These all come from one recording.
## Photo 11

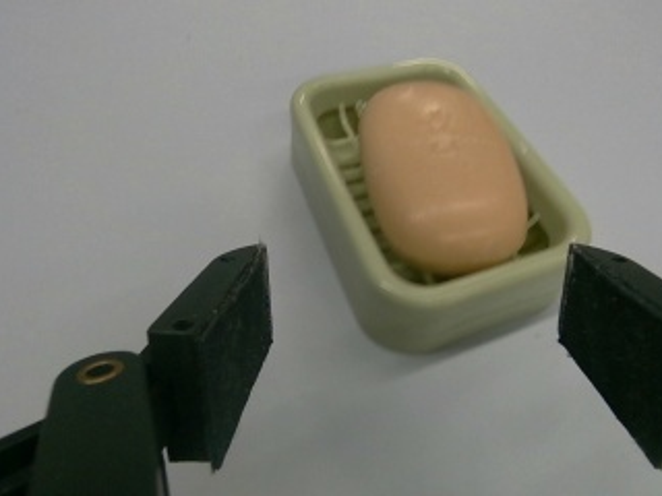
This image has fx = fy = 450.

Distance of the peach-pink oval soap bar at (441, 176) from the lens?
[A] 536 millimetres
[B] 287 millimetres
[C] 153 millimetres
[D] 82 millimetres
[C] 153 millimetres
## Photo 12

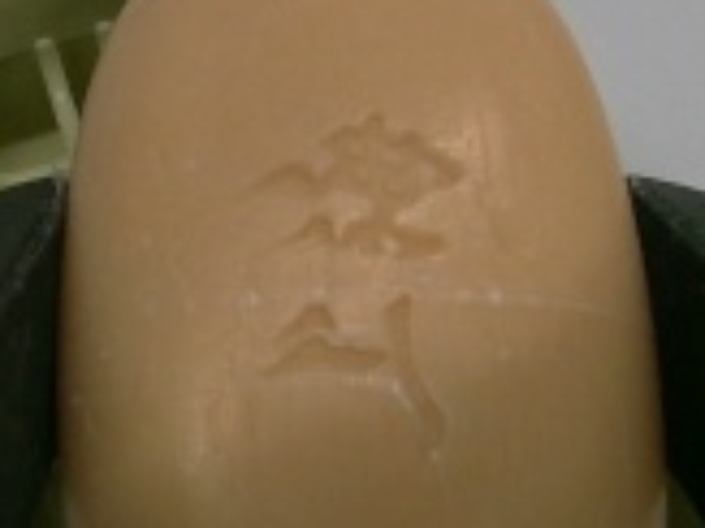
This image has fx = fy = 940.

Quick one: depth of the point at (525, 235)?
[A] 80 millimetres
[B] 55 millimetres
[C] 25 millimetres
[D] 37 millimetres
[A] 80 millimetres
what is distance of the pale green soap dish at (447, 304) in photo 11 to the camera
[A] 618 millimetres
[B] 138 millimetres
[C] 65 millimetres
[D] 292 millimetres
[B] 138 millimetres
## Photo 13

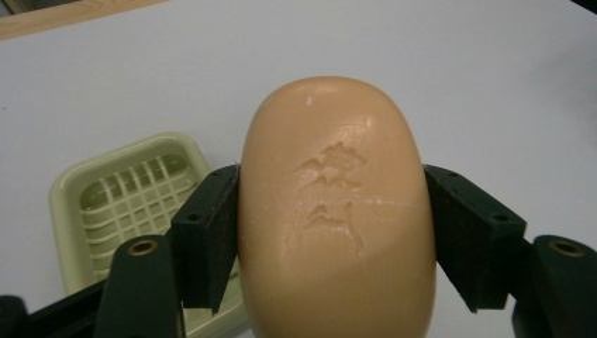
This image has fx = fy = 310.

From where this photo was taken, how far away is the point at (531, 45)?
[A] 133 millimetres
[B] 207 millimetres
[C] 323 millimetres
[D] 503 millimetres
[C] 323 millimetres
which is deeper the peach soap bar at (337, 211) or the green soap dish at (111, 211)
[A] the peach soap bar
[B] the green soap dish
[B] the green soap dish
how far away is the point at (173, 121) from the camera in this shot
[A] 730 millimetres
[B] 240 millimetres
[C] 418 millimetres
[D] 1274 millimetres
[B] 240 millimetres
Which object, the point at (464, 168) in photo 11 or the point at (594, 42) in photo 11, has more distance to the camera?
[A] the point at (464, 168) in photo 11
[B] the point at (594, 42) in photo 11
[B] the point at (594, 42) in photo 11
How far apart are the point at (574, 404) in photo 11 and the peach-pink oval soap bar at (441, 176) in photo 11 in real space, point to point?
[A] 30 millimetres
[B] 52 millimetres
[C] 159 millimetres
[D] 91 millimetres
[D] 91 millimetres
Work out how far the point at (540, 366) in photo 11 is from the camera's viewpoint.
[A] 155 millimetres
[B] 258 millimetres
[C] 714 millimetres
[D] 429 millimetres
[A] 155 millimetres
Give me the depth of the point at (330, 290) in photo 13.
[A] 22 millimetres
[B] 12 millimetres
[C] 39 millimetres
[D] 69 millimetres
[D] 69 millimetres
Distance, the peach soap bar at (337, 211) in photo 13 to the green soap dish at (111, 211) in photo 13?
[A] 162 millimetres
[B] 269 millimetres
[A] 162 millimetres
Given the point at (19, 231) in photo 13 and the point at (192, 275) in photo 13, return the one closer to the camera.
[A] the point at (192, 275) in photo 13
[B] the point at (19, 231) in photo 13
[A] the point at (192, 275) in photo 13
